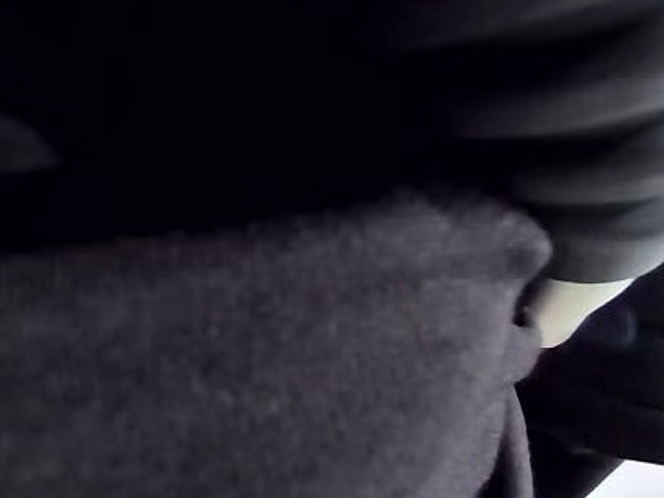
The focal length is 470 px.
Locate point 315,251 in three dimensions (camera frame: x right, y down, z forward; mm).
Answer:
(-2, 0, 61)

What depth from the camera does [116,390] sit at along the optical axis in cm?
5.8

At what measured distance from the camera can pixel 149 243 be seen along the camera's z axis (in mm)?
58

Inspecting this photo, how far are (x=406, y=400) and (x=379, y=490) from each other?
12 mm

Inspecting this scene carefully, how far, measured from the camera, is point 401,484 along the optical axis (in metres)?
0.063

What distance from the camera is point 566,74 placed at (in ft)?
0.185

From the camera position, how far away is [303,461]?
0.191 ft

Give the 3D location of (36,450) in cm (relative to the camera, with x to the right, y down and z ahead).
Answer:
(-3.8, 2.6, 5.9)

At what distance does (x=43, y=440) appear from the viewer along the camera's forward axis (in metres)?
0.059

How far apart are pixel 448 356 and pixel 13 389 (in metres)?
0.057

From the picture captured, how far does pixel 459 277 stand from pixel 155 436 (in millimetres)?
46

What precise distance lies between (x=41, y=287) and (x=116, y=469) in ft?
0.082

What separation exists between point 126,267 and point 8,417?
0.086 feet

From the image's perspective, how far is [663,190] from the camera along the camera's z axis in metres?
0.065

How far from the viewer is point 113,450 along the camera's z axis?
0.059 metres

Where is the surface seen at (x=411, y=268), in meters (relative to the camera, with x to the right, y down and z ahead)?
(0.011, 0.003, 0.065)

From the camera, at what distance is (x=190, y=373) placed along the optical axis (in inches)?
2.26

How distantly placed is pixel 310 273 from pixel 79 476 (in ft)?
0.130
